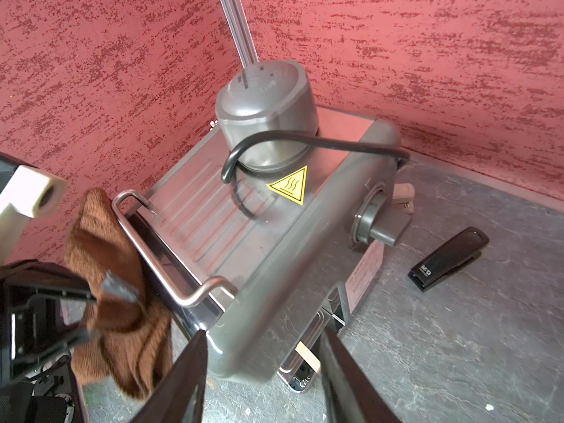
How far into the scene is the surface at column 252, row 233, counting from the camera (centimetres)? Number only.
Answer: 16.3
What's the distance from my viewpoint to the surface at column 349, row 210 (centimetres)? Number only.
Answer: 17.1
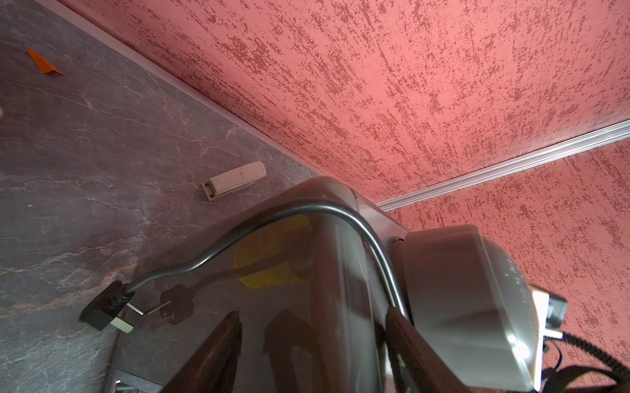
How far into the scene is the surface at column 437, row 141, counting from the camera (centimetres)? Number only.
Answer: 58.7
What's the distance from my viewpoint to the surface at column 463, row 135 (centimetres)? Number only.
Answer: 57.2
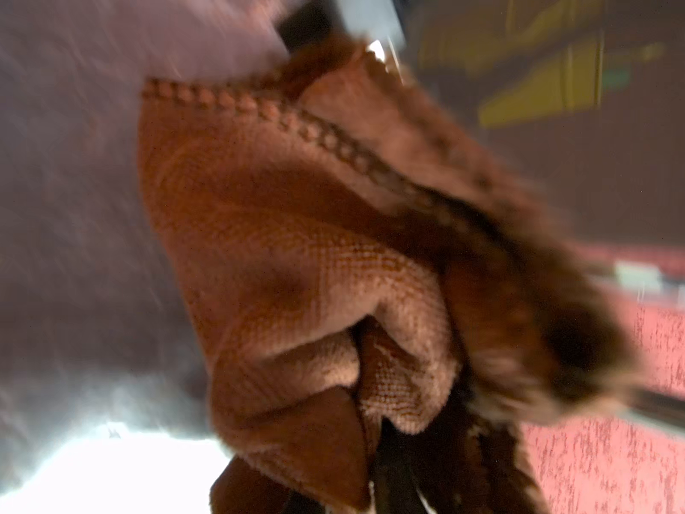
How far into the scene is the surface at column 59, row 229, counting from the camera (centimetres)? Number only.
Answer: 8.7
What's the distance from my viewpoint to the surface at column 150, row 32 (centimetres)? Number only.
Answer: 9.9
